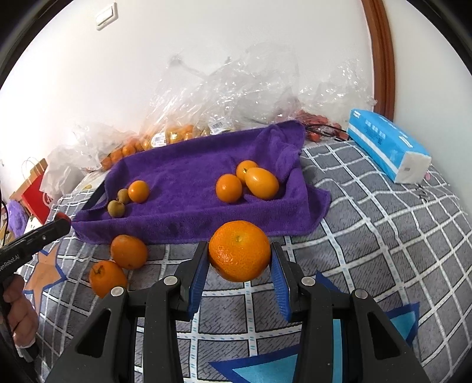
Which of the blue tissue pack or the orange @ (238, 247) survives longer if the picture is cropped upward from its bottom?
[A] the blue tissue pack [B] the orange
A
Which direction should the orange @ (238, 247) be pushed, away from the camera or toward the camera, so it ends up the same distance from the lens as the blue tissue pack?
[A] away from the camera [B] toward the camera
A
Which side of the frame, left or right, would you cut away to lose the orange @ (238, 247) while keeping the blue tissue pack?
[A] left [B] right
A
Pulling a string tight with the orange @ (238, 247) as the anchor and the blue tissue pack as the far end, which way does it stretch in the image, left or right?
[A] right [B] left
A
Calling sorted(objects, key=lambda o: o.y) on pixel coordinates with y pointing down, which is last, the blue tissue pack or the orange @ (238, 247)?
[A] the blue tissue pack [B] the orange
B
